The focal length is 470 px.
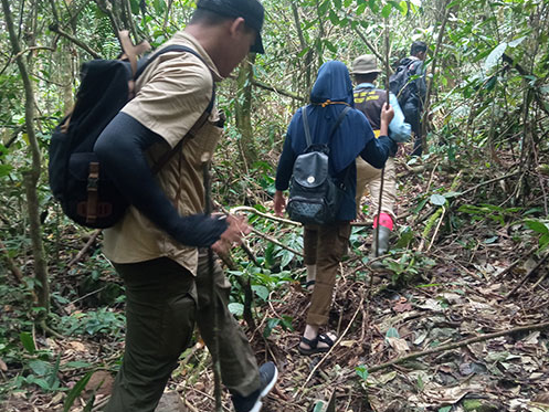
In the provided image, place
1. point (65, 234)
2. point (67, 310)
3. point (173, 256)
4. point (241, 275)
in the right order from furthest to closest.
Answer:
point (65, 234) > point (67, 310) > point (241, 275) > point (173, 256)

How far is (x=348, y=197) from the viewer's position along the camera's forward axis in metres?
3.44

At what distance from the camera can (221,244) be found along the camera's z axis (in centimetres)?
170

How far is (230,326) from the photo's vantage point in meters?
2.39

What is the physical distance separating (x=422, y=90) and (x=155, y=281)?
19.3 ft

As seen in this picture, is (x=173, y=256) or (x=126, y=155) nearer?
(x=126, y=155)

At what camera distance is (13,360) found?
119 inches

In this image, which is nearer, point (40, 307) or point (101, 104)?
point (101, 104)

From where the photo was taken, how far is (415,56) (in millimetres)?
7189

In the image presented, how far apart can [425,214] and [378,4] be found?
2.39 meters

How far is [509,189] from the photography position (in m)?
4.57

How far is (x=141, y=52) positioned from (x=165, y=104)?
442mm

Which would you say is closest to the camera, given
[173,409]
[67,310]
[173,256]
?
[173,256]

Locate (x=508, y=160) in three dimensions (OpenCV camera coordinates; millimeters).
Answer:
(2628, -508, 5194)

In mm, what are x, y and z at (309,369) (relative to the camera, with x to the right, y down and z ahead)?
(241, 1111, 3188)

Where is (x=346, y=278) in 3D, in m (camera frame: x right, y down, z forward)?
(0.62, 0.63, 4.02)

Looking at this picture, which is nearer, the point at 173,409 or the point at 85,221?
the point at 85,221

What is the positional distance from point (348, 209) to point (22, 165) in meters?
3.50

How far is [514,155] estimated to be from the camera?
4869mm

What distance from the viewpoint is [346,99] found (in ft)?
11.5

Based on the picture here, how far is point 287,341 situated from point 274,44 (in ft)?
17.9

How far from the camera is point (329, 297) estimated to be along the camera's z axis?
342cm

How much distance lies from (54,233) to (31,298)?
4.39 ft
